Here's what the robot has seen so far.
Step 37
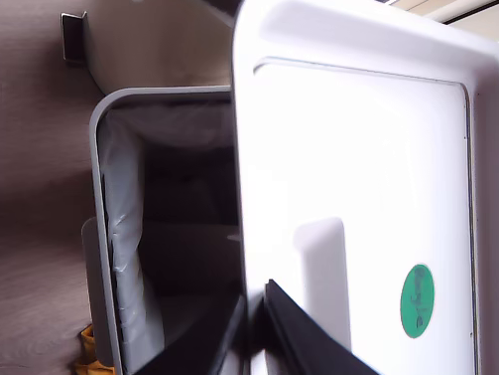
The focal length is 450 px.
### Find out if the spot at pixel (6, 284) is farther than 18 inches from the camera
yes

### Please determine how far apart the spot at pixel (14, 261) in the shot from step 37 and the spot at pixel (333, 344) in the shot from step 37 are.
roughly 34.5 inches

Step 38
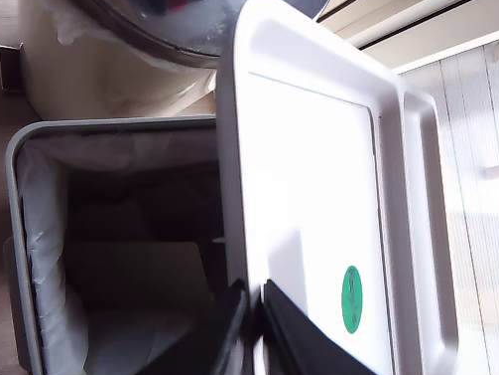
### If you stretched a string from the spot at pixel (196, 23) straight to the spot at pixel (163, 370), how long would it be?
roughly 13.3 inches

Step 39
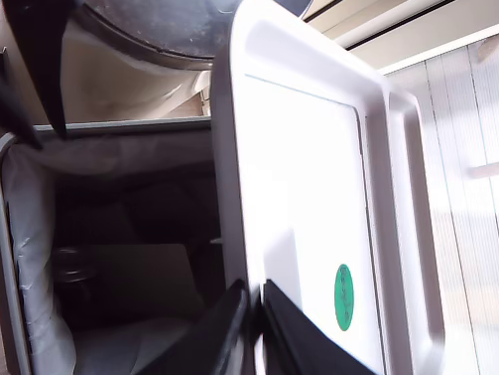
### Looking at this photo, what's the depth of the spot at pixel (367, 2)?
roughly 23.5 inches

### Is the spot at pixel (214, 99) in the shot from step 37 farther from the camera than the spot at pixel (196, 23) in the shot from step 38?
no

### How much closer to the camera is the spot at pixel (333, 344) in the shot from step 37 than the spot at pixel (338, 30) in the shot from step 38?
23.9 inches

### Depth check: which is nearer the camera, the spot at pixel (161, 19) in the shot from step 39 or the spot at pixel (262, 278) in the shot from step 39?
the spot at pixel (262, 278) in the shot from step 39

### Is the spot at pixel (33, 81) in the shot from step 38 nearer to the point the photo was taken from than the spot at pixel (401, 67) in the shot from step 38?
no

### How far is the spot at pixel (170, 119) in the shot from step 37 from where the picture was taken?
roughly 10.7 inches

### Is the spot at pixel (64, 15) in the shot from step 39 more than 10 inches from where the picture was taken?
no

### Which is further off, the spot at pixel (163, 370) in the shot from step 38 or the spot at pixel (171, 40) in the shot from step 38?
the spot at pixel (171, 40) in the shot from step 38

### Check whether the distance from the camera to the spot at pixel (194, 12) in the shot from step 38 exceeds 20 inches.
no

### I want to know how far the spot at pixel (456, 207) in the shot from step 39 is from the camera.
roughly 26.5 inches

